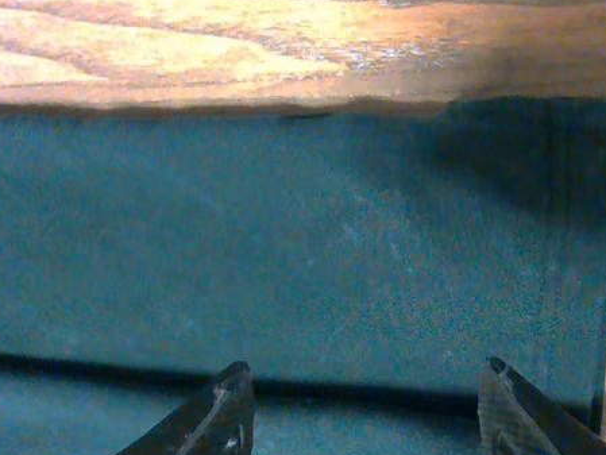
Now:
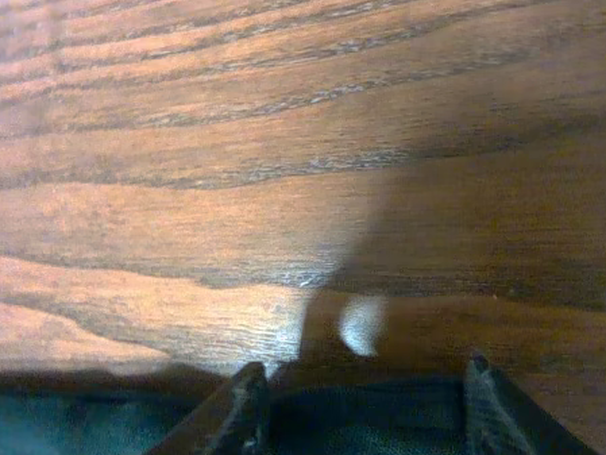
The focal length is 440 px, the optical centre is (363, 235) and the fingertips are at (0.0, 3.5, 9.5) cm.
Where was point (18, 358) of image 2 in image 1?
[201, 82]
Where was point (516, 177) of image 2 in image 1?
out of view
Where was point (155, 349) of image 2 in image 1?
[338, 63]
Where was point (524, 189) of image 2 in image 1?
out of view
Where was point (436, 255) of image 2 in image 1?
out of view
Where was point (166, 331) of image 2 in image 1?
[348, 47]
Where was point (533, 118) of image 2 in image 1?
out of view
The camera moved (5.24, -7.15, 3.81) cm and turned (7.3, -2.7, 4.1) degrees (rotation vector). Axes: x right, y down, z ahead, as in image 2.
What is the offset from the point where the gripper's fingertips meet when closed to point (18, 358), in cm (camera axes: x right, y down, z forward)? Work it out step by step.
Match in image 1: (201, 82)
Lens distortion: small
Corrected for the turn = (201, 82) rotated by (-7.3, 2.7, -4.1) degrees = (221, 155)
Parallax in x = 221 - 18 = 203 px
Pixels from centre = 221 - 363 = -142 px
Depth = (focal length * move right - pixels from centre * move ahead) / parallax = (440 * 5.24 - (-142) * 3.81) / 203 = (2305.6 - (-541.02)) / 203 = 2846.62 / 203 = 14.0 cm
Right of the camera: about -11.1 cm
Down from the camera: about 4.0 cm
From the fingertips = (right, down, depth) - fingertips = (-11.1, 4.0, 14.0) - (0.0, 3.5, 9.5) = (-11.1, 0.5, 4.5) cm
Is that point where the fingertips would close? no
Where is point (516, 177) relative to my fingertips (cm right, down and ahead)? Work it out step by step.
Match in image 1: out of view, so can't triangulate
Depth: about 9.2 cm
Right of the camera = (x - centre x) * depth / focal length = (516 - 363) * 9.2 / 440 = 3.2 cm
Down from the camera = (y - centre y) * depth / focal length = (177 - 235) * 9.2 / 440 = -1.2 cm
From the fingertips = (right, down, depth) - fingertips = (3.2, -1.2, 9.2) - (0.0, 3.5, 9.5) = (3.2, -4.7, -0.3) cm
Is that point where the fingertips would close? no
